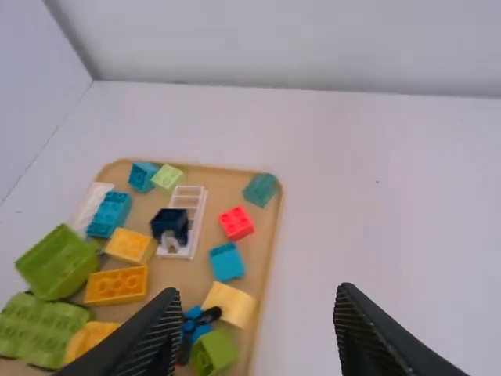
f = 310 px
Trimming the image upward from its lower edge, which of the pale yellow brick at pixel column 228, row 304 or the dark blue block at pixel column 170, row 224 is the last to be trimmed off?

the dark blue block

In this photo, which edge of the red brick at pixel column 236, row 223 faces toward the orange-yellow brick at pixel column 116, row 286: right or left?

left

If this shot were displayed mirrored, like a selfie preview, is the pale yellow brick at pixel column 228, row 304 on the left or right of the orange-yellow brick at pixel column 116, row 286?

left

